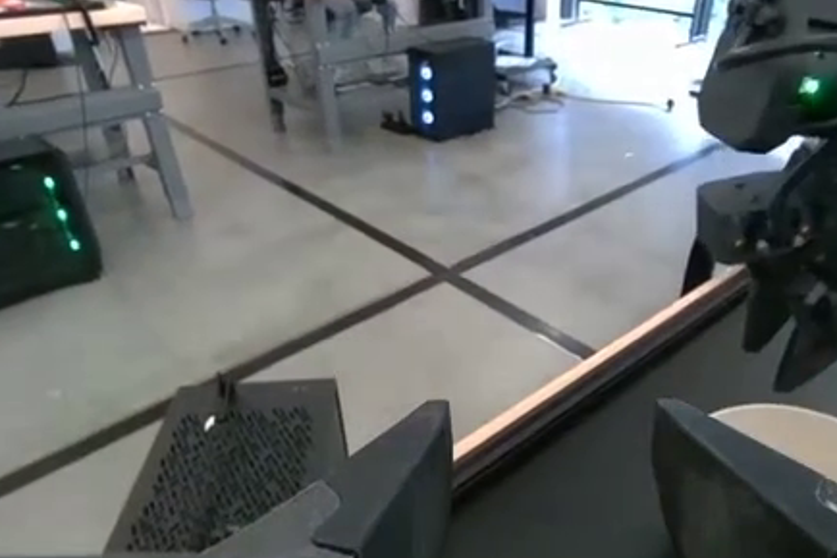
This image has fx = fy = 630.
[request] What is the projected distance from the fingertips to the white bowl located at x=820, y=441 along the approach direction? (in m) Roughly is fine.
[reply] That'd be 0.30 m.
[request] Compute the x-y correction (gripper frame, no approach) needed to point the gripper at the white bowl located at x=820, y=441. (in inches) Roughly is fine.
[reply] You'd move 9 in to the right and 7 in down.
